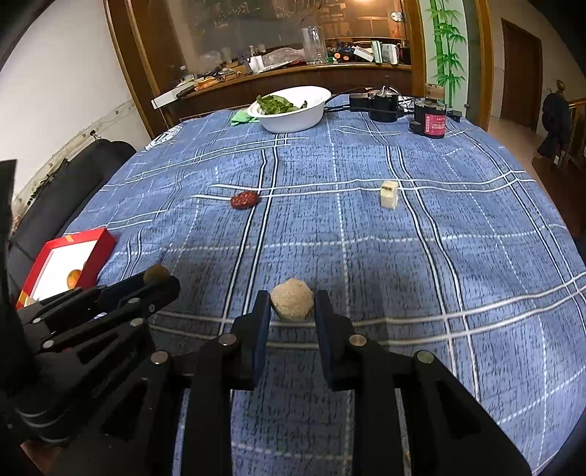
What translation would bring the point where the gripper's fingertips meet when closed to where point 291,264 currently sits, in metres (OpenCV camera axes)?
(0.000, -0.020, 0.035)

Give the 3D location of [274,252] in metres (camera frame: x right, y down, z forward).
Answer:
(-0.012, 0.009, 0.175)

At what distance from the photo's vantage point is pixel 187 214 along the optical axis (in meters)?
0.226

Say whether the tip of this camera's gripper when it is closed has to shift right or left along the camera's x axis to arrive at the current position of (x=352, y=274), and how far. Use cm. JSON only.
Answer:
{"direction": "right", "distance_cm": 4.1}

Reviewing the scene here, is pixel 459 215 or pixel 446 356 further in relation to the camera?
pixel 459 215

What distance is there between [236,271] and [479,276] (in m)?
0.185

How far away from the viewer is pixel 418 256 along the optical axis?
0.475ft

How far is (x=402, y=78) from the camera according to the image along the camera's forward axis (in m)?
0.472

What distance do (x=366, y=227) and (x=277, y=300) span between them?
9.8cm

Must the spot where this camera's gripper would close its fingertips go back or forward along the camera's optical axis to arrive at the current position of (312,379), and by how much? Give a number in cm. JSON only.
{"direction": "back", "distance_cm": 2.2}

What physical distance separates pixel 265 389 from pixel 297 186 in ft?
0.616

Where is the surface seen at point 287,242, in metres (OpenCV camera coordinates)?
(-0.002, 0.001, 0.180)

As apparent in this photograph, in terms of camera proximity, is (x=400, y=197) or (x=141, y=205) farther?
(x=141, y=205)

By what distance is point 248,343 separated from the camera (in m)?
0.077

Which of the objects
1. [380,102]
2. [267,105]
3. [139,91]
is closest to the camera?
[380,102]

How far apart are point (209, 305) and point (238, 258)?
0.045 metres

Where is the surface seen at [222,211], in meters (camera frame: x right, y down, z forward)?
(-0.069, -0.031, 0.223)

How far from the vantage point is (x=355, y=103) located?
0.356 m

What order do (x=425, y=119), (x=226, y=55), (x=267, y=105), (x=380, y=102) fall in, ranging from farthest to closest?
1. (x=226, y=55)
2. (x=267, y=105)
3. (x=380, y=102)
4. (x=425, y=119)

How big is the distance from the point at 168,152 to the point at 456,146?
1.752 ft

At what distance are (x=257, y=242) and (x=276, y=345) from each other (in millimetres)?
88

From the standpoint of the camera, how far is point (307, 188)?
22.4 cm

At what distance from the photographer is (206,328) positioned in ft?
0.463

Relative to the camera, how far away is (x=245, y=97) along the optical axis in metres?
0.670

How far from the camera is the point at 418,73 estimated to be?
439 millimetres

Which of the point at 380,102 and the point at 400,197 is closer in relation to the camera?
the point at 400,197

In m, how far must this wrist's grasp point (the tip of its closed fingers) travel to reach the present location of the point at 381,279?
0.062
